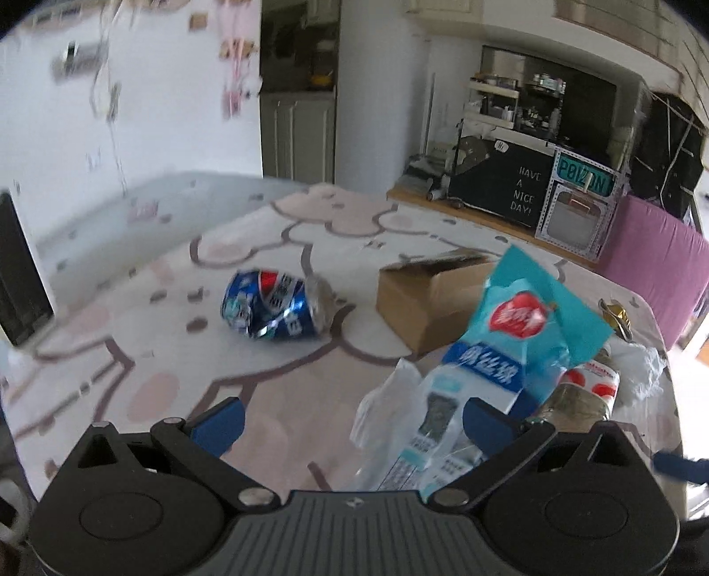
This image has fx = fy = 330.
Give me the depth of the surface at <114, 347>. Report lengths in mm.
About 302 mm.
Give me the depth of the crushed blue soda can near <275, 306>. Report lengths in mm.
About 317 mm.
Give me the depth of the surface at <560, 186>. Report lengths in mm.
About 1515 mm.
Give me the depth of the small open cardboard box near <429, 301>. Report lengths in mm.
About 301 mm.
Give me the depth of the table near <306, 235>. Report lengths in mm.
About 506 mm.
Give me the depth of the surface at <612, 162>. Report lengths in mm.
About 1318 mm.
